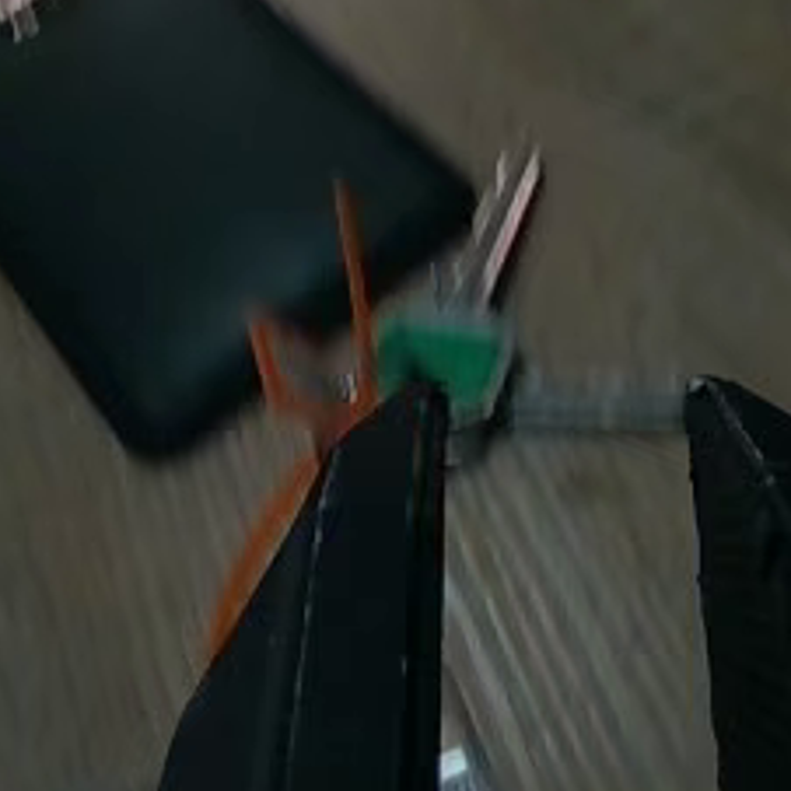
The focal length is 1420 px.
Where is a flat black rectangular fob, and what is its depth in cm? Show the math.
Pixel: (176, 176)
Endpoints: (4, 276), (310, 37)
Apparent size = √((310 − 4)² + (276 − 37)²) = 388 px
Real size ≈ 6.5 cm
Depth = focal length × real size / apparent size = 1420 × 6.5 / 388 = 23.8 cm
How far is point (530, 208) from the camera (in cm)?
21.6
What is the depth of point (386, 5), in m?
0.25
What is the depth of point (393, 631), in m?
0.08
